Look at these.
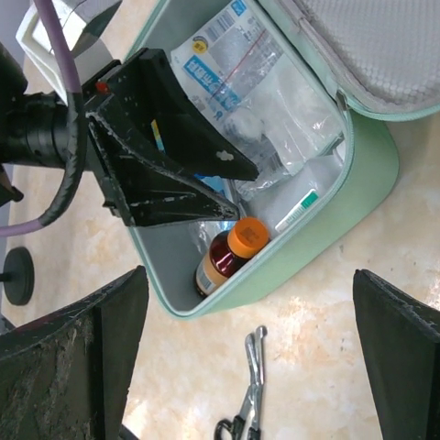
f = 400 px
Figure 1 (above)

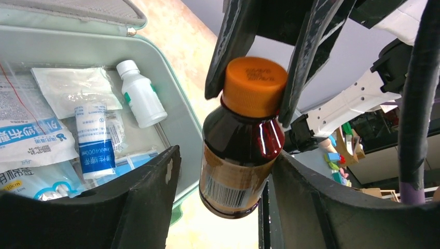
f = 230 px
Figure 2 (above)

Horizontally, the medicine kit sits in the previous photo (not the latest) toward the right.
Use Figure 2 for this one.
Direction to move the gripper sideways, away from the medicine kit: right.
